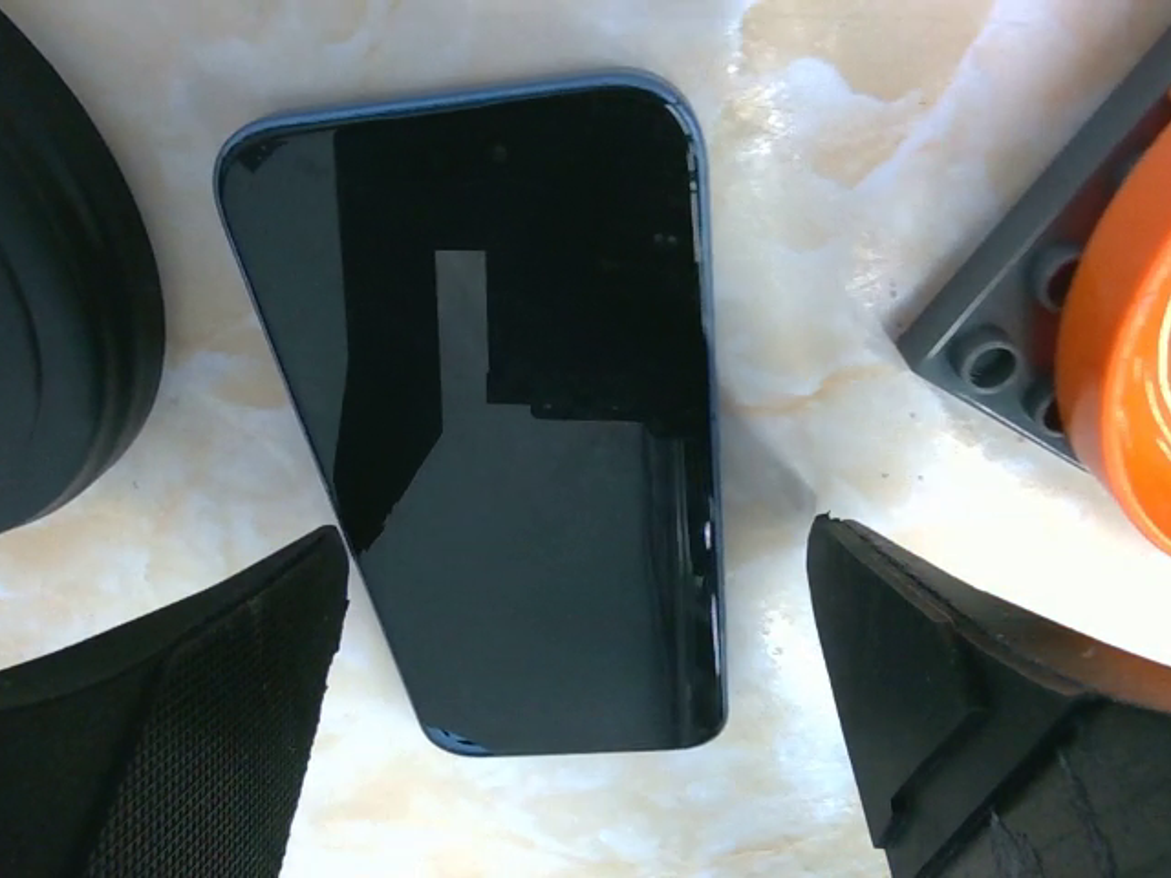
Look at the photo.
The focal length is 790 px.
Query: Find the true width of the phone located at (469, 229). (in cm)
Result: about 7.5 centimetres
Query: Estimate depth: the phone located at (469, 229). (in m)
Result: about 0.123 metres
